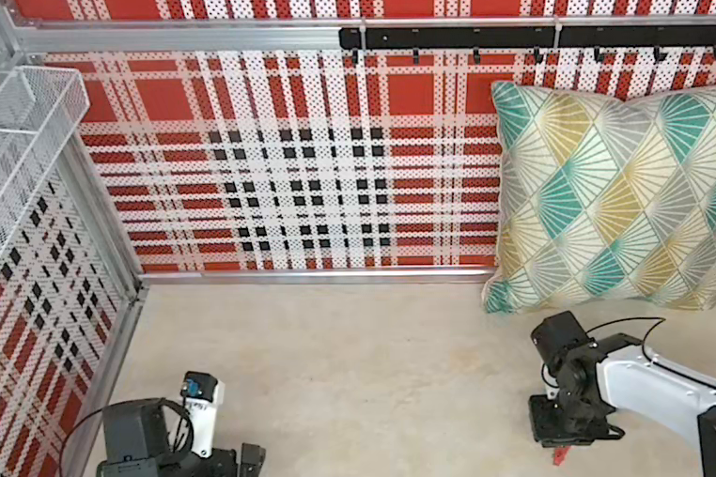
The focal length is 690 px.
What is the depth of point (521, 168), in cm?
96.9
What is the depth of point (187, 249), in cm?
126.1
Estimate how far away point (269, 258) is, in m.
1.284
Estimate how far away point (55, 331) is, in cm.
105.0
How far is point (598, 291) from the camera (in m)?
1.100
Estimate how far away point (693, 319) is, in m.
1.176
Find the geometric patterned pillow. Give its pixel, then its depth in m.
(635, 199), 0.956 m
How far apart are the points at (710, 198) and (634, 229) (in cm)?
11.4
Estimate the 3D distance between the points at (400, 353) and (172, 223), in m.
0.470
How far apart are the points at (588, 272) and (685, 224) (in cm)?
15.3
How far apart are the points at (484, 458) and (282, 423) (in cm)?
31.1
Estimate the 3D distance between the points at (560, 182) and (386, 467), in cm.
47.3
